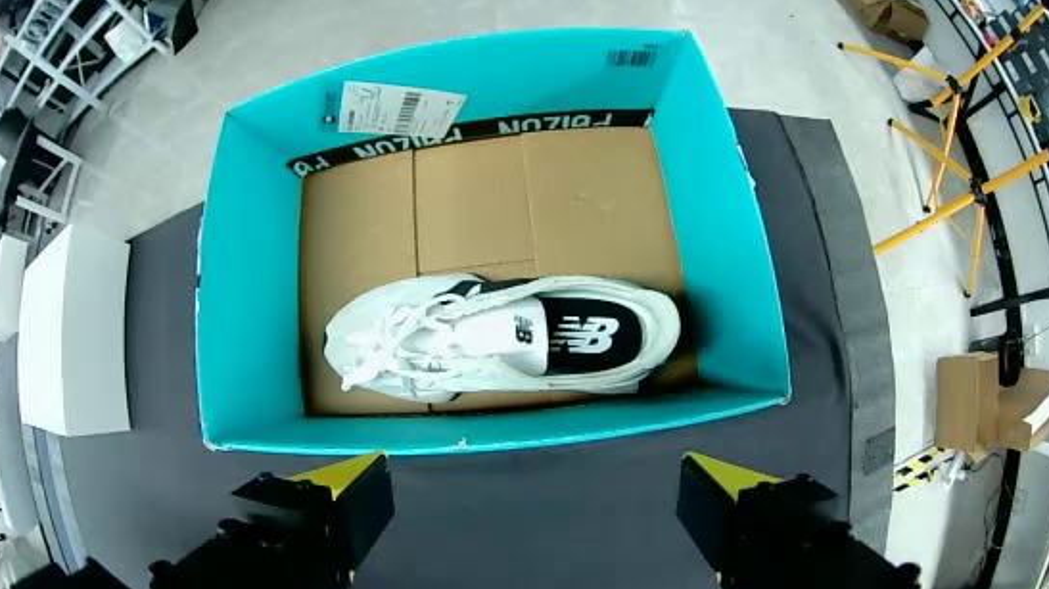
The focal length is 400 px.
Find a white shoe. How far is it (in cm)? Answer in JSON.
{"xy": [428, 338], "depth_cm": 28.8}
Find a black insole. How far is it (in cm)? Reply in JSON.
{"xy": [591, 330], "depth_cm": 31.8}
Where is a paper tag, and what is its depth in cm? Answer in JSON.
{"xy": [374, 108], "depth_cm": 30.5}
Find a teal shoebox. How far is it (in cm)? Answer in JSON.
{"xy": [549, 79], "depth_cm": 30.6}
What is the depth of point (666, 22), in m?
1.34
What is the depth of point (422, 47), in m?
0.25
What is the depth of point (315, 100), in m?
0.27
